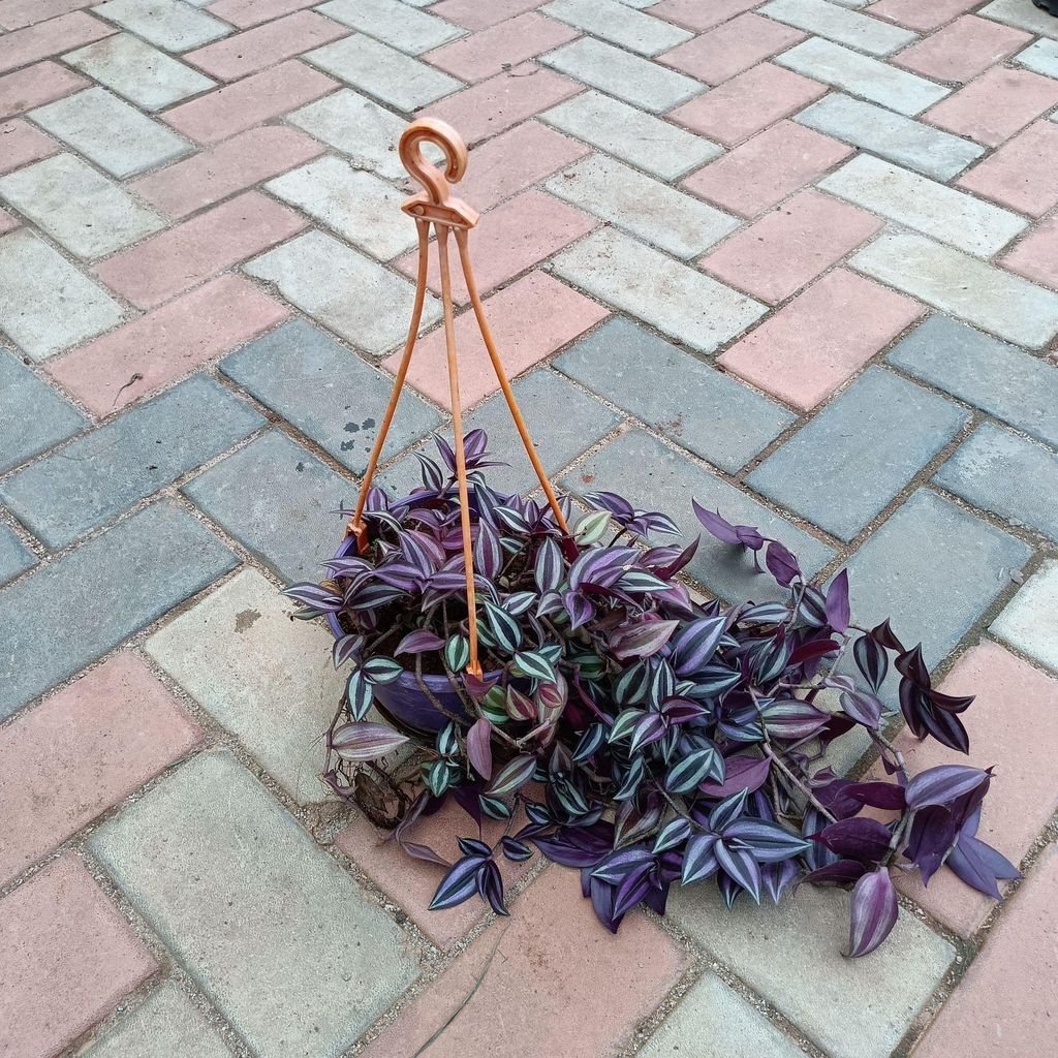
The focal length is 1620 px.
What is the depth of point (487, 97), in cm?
160.9
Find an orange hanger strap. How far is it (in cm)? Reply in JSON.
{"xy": [459, 445], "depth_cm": 92.4}
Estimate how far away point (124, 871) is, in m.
1.005
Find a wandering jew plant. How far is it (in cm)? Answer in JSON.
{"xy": [631, 711], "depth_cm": 97.2}
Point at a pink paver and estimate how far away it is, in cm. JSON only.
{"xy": [165, 343], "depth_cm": 132.7}
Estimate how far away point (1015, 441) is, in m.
1.235
